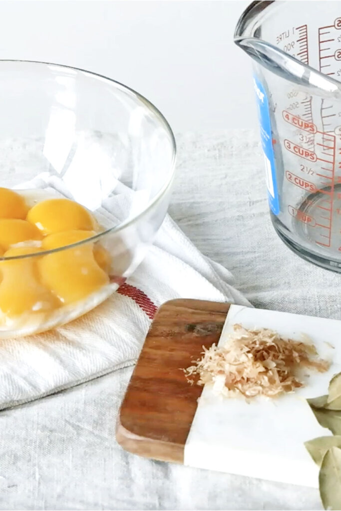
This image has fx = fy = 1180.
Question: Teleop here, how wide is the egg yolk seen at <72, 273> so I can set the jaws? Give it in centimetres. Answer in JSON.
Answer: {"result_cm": 4.6}

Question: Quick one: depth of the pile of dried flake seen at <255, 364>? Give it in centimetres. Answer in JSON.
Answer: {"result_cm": 75.8}

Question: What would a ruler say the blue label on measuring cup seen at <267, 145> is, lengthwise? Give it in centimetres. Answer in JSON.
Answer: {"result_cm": 10.4}

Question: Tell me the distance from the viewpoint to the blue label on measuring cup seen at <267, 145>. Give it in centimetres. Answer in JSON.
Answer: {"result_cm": 87.5}

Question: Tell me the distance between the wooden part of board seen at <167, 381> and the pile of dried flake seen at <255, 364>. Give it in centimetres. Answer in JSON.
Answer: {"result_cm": 5.9}

